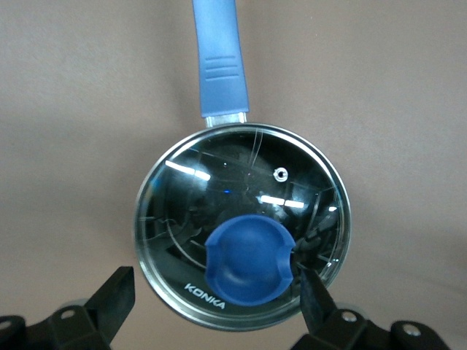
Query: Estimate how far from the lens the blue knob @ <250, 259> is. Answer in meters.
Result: 0.178 m.
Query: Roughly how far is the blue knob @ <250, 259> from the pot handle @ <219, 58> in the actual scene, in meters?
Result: 0.139 m.
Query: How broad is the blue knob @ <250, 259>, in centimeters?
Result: 5.2 cm.
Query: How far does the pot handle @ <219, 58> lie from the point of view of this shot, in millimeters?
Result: 199 mm.
